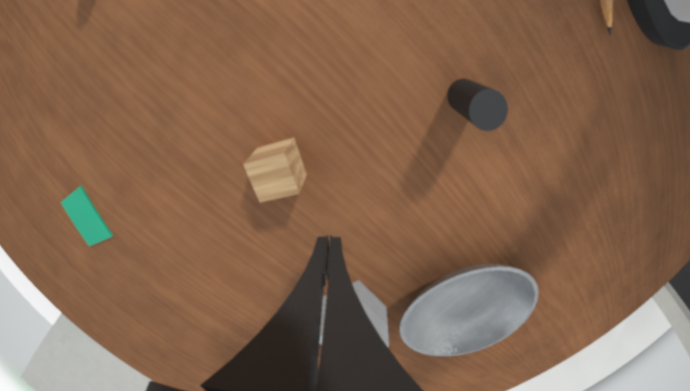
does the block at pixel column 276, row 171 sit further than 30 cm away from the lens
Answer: no
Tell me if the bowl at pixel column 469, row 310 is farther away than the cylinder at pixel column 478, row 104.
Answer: yes
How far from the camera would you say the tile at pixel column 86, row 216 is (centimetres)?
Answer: 19.2 cm
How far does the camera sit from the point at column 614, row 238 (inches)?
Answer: 7.0 in
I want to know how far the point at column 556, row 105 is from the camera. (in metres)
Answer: 0.133 m
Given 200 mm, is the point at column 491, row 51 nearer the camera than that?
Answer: yes
